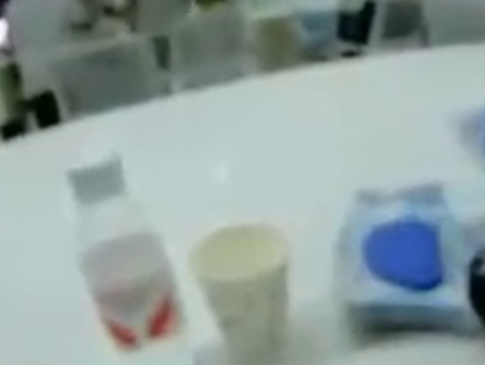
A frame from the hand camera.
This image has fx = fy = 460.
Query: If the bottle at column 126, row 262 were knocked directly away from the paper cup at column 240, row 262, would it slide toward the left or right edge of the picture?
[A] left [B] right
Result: A
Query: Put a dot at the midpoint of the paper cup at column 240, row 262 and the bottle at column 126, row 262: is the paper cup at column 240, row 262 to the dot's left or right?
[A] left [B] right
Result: B
